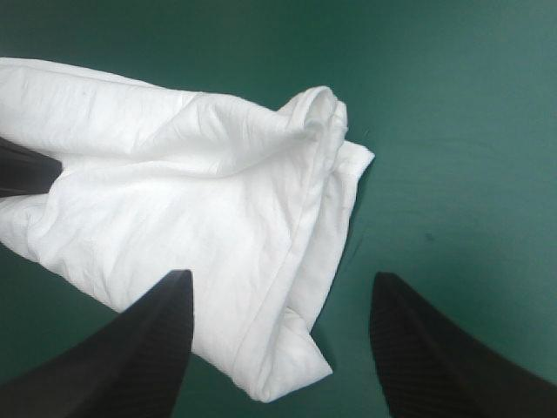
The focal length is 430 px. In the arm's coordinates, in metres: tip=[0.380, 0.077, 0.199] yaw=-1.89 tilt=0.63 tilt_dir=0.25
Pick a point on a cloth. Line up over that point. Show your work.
Cloth: at (229, 189)
Where the gripper would land: (360, 281)
Error right in the picture ≈ -0.079 m
Error up in the picture ≈ 0.054 m
Picture right, in the arm's axes = (cos(yaw), sin(yaw)) = (cos(-1.89), sin(-1.89)) = (-0.314, -0.949)
Picture up, in the arm's axes = (-sin(yaw), cos(yaw)) = (0.949, -0.314)
Move = error right × picture right + error up × picture up = -0.079 × (-0.314, -0.949) + 0.054 × (0.949, -0.314) = (0.076, 0.058) m
Target = tip + move = (0.380, 0.077) + (0.076, 0.058) = (0.456, 0.135) m
Distance to move = √(0.076² + 0.058²) = 0.096 m
Lined up before moving (within 0.02 m)? 0.096 ≥ 0.02, so no
